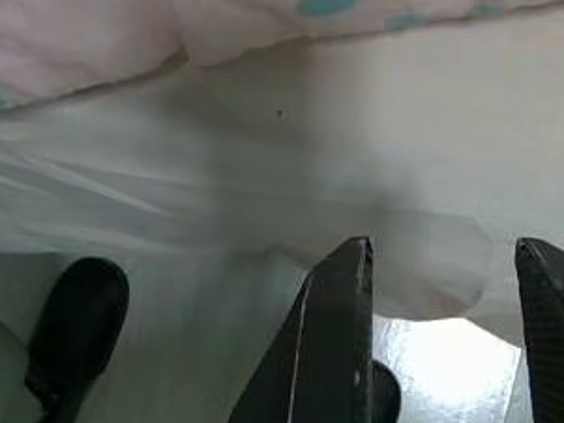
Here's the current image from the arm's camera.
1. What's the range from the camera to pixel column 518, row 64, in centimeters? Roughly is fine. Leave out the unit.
23
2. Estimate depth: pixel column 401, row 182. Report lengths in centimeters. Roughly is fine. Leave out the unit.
24
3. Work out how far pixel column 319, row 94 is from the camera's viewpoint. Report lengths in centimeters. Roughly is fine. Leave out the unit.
24
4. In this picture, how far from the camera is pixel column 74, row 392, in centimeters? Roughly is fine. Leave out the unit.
86
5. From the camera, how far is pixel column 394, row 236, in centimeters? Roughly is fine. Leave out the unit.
25
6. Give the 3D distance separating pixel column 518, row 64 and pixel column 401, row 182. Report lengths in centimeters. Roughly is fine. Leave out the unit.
5
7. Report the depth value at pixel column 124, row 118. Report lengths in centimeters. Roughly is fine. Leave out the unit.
25
